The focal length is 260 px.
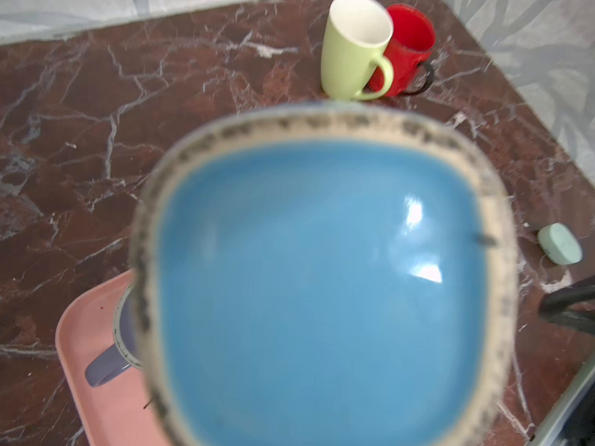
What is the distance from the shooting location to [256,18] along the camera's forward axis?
1.433ft

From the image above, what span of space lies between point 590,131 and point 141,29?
78.5cm

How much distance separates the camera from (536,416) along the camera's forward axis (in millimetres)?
298

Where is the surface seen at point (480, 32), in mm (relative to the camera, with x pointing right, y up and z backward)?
(405, 392, -535)

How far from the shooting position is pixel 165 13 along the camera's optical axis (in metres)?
0.419

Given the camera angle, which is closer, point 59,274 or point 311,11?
point 59,274

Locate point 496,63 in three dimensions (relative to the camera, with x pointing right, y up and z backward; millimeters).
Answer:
(434, 326, -527)

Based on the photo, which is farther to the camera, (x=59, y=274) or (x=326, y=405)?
(x=59, y=274)

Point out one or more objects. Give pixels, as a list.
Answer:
- blue mug (317, 289)

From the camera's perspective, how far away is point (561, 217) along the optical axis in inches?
15.58

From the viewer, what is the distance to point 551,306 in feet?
0.489

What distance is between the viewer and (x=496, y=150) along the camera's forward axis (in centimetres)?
42.3

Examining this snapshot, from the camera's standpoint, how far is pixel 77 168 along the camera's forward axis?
1.070 ft

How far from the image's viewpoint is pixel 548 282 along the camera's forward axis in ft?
1.167

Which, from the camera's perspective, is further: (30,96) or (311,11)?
(311,11)

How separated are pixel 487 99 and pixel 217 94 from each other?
0.478 m

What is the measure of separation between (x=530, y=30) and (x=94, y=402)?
32.98 inches

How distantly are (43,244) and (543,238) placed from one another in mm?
635
